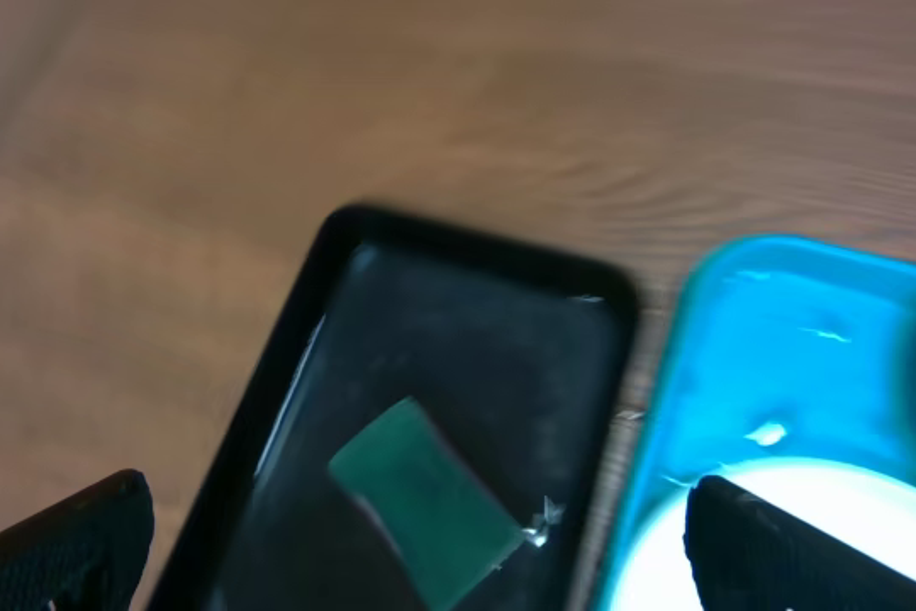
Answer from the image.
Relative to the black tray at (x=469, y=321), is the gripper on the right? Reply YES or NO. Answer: NO
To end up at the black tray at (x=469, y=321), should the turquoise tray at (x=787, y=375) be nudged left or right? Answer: left
